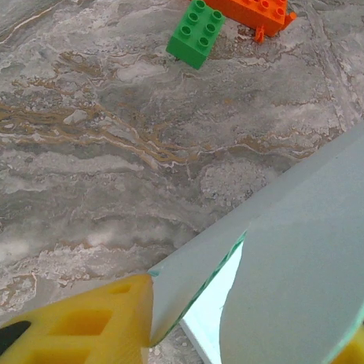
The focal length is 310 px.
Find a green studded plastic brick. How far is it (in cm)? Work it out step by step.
Position in the image: (199, 32)
Opposite edges: (182, 60), (210, 8)
Size in pixels = sqrt((210 - 182)^2 + (60 - 8)^2) = 59 px
Actual size: about 5.0 cm
Depth = focal length * actual size / size in pixels = 310 * 5.0 / 59 = 26.3 cm
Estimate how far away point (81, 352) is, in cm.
5.8
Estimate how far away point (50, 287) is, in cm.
18.1
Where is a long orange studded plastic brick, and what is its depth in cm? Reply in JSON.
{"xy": [242, 4], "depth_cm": 27.1}
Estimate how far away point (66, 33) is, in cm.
22.7
